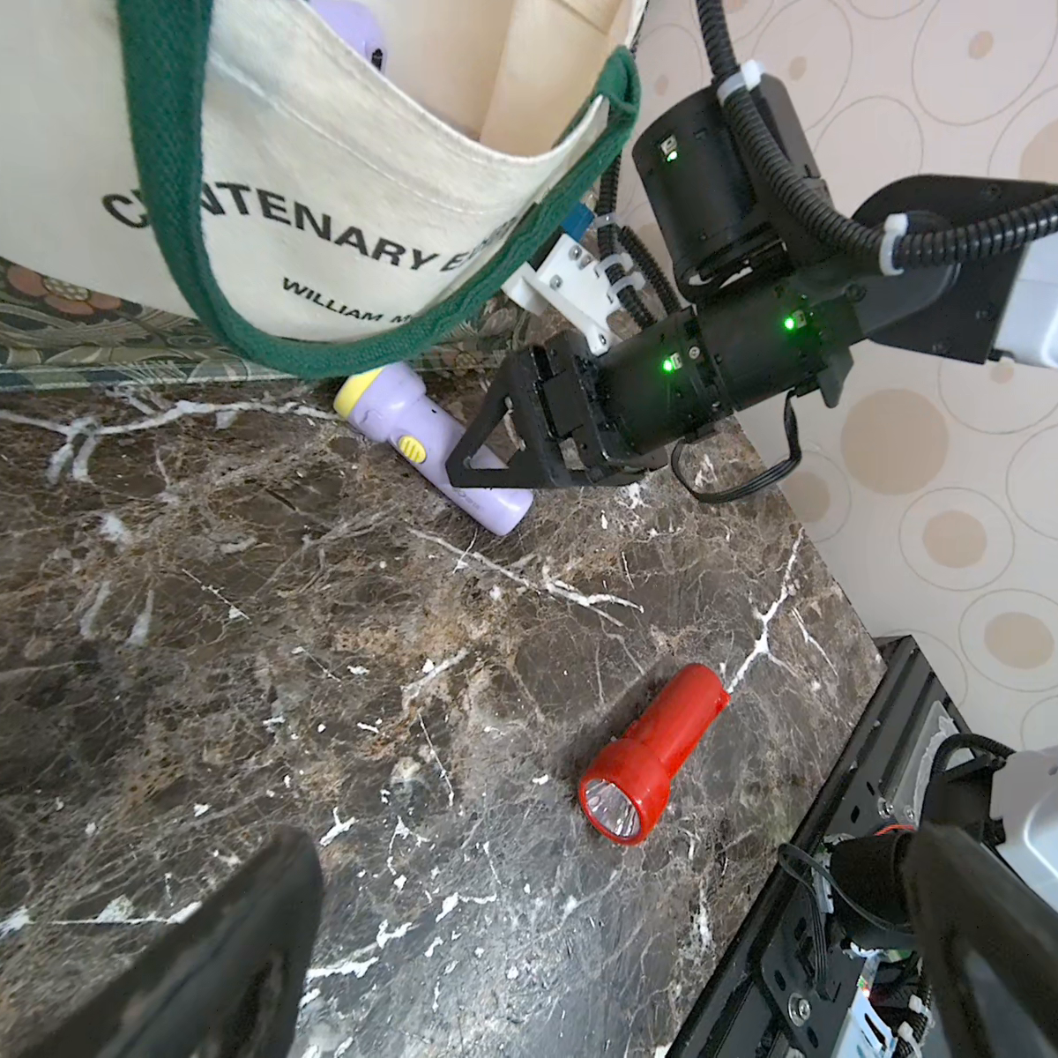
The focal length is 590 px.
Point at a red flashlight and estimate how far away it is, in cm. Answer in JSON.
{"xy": [624, 784], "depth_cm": 31.2}
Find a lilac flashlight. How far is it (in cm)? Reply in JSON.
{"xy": [383, 402], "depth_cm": 33.4}
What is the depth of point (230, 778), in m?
0.247
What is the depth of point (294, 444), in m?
0.325
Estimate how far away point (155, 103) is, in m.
0.143
